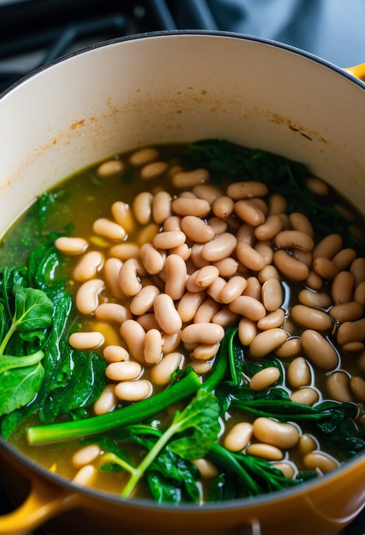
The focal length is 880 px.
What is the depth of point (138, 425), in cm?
42.4
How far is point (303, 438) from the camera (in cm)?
41.8
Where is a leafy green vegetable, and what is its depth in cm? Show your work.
Pixel: (118, 415)
Endpoints: (29, 443), (200, 386)
Span in the image = sqrt((200 - 29)**2 + (443 - 386)**2) = 180 px
Physical span ~ 8.7 cm
Depth = focal length * physical span / span in the image = 880 * 8.7 / 180 = 42.5 cm
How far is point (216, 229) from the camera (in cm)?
48.9
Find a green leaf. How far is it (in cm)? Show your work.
Pixel: (199, 425)
Endpoints: (184, 458), (210, 392)
Span in the image = sqrt((210 - 184)**2 + (458 - 392)**2) = 71 px
Physical span ~ 3.3 cm
Depth = focal length * physical span / span in the image = 880 * 3.3 / 71 = 40.9 cm
